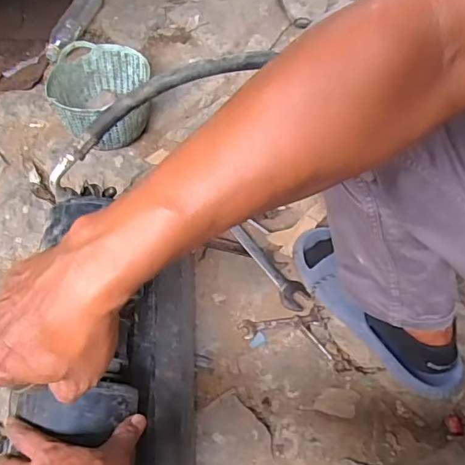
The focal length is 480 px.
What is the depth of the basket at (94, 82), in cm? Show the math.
Opposite edges: (98, 43), (98, 150)
Real size ≈ 20.4 cm
Apparent size = 150 - 43 = 107 px
Depth = focal length * real size / apparent size = 480 * 20.4 / 107 = 91.5 cm
